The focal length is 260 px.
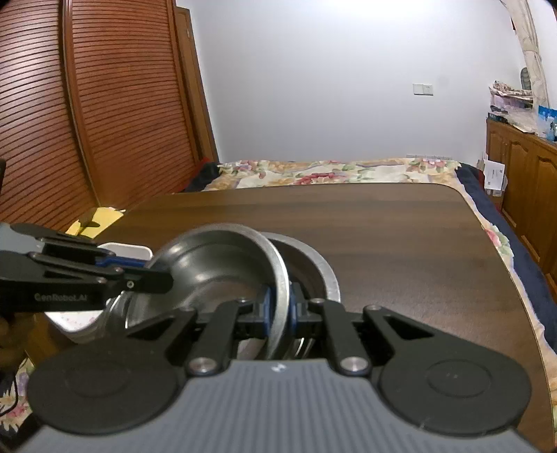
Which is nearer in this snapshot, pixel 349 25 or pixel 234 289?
pixel 234 289

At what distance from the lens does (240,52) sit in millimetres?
1909

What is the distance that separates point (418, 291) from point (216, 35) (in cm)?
260.0

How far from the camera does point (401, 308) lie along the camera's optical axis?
190 millimetres

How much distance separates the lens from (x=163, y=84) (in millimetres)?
1103

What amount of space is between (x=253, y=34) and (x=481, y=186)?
209.6 centimetres

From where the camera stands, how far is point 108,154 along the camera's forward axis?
0.87m

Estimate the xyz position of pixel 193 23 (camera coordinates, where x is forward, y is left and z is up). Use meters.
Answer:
(1.845, 0.858, 2.018)

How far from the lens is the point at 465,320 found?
159mm

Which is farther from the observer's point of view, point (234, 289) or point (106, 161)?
point (106, 161)

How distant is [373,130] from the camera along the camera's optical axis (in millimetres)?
1915

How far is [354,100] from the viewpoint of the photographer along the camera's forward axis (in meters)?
1.84

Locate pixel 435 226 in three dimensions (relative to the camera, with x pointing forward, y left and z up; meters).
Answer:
(0.279, -0.193, 0.002)

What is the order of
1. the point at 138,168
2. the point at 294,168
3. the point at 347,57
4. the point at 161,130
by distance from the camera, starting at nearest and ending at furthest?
1. the point at 138,168
2. the point at 161,130
3. the point at 294,168
4. the point at 347,57

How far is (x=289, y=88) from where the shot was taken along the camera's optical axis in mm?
1963

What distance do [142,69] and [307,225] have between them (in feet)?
3.97

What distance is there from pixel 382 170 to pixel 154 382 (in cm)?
136.0

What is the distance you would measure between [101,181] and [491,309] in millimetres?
1166

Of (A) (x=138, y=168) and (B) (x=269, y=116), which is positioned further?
(B) (x=269, y=116)

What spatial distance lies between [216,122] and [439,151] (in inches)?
81.29

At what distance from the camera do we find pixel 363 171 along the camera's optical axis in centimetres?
127.2

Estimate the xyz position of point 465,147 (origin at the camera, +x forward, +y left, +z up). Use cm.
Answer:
(166.9, -156.1, 67.1)

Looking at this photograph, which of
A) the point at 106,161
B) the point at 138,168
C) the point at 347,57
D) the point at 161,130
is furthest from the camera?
the point at 347,57
